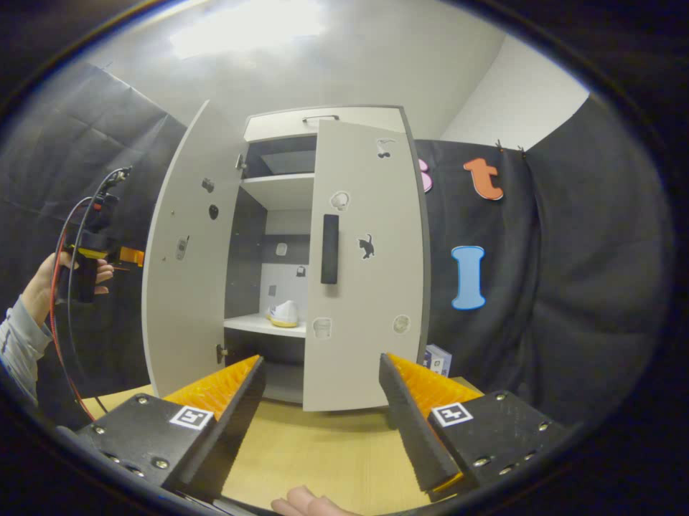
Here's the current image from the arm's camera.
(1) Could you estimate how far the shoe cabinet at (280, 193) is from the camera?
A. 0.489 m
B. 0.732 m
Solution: B.
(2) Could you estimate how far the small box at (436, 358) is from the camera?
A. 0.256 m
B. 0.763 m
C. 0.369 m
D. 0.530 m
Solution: D.
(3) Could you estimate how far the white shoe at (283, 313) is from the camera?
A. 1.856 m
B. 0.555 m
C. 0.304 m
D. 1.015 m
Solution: B.
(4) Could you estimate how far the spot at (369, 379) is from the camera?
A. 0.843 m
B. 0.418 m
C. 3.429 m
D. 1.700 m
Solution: B.
